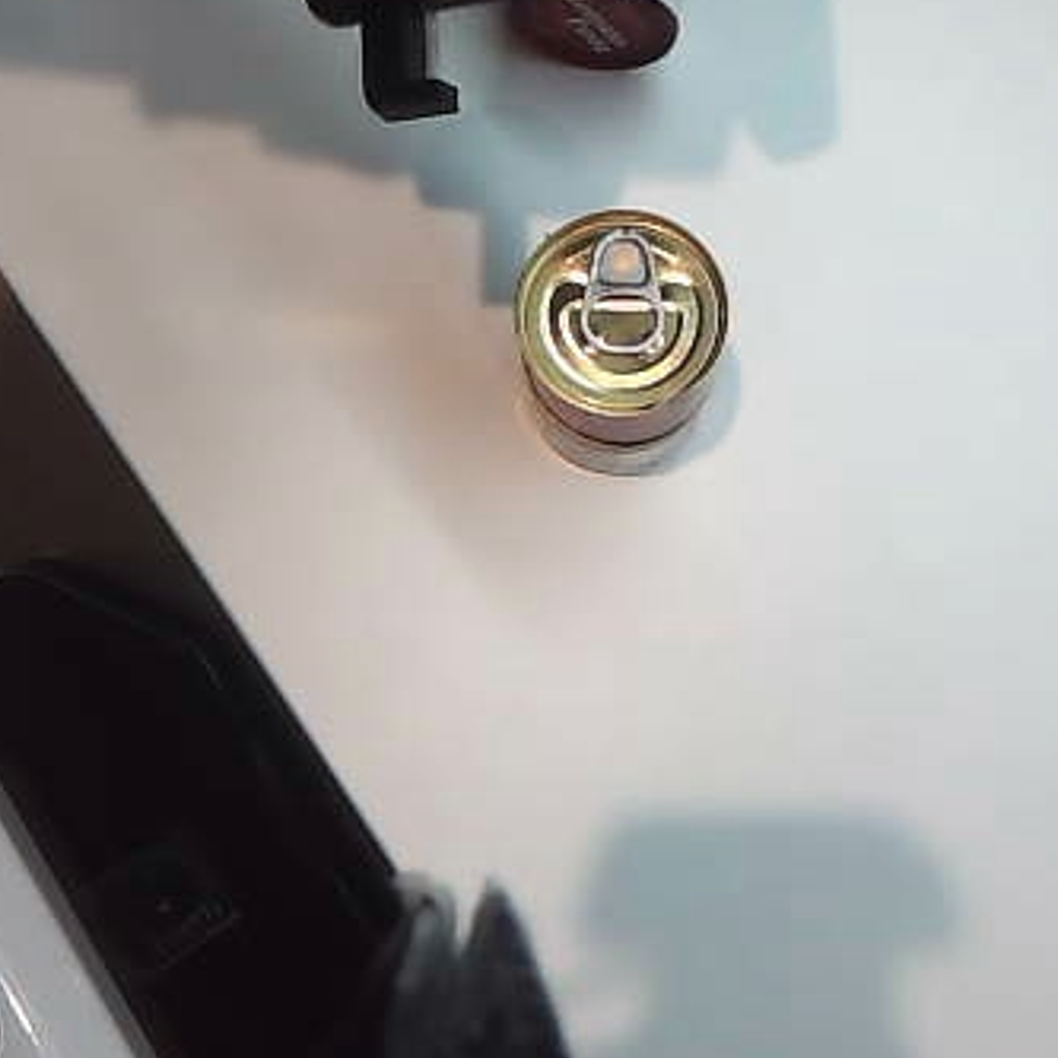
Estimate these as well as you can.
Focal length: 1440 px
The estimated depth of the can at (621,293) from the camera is 36.2 centimeters.
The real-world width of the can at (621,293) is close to 5.1 centimeters.
